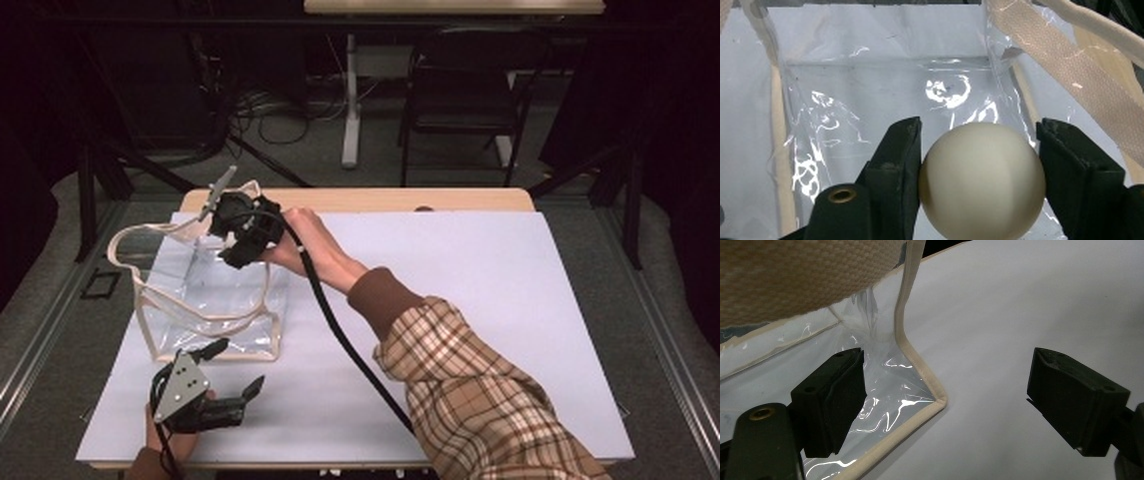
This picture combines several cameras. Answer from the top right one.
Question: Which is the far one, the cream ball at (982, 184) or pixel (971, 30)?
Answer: pixel (971, 30)

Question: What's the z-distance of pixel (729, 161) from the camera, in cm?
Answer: 25.9 cm

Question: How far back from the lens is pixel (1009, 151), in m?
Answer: 0.087 m

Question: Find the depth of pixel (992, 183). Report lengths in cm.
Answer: 8.2 cm

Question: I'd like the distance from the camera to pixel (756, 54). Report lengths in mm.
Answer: 298 mm

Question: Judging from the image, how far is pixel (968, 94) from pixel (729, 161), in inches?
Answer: 8.6 in

